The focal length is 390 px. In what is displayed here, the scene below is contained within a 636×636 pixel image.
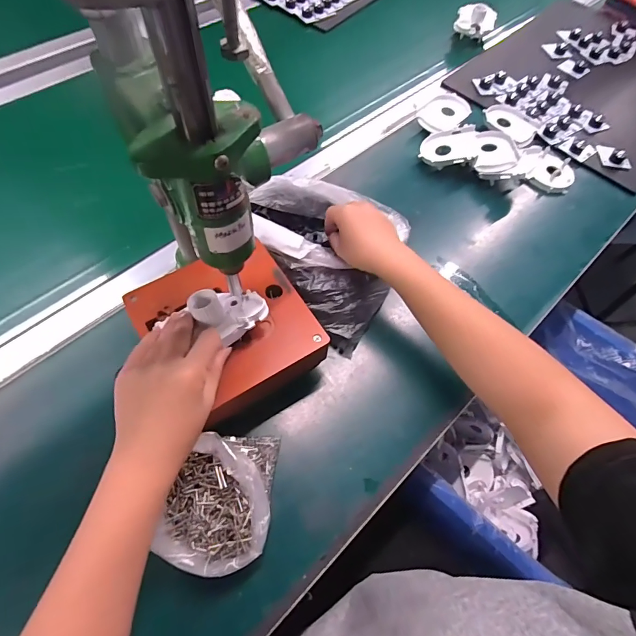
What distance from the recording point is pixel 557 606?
0.234 m

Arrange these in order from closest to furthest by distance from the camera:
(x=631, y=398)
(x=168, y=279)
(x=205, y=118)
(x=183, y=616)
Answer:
1. (x=205, y=118)
2. (x=183, y=616)
3. (x=168, y=279)
4. (x=631, y=398)

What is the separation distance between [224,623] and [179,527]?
0.087 metres

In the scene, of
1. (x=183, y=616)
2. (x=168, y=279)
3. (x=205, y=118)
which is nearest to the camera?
(x=205, y=118)

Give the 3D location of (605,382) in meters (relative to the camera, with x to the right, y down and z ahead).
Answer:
(0.480, 0.107, 0.656)

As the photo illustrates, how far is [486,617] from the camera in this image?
240 millimetres

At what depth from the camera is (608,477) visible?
0.253 m

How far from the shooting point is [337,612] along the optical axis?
39.5 cm

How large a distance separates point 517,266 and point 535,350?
0.676 feet

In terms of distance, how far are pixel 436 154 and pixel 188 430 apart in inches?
20.12

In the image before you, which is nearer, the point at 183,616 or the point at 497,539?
the point at 183,616

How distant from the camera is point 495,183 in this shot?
589 mm

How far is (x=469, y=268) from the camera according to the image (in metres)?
0.515

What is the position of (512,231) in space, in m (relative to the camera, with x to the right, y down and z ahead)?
(0.268, -0.119, 0.541)

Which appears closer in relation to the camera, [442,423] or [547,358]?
[547,358]

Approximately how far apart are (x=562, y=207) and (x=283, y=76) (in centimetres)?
52.7

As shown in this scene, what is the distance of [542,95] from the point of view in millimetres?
665

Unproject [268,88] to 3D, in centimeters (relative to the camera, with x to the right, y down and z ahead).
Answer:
(-3.5, -16.2, 27.7)

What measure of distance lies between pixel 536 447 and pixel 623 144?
23.44 inches

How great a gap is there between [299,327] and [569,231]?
0.434 m

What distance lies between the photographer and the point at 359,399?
42.5 cm

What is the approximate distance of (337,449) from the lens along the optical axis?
0.397m

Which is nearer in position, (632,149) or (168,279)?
(168,279)
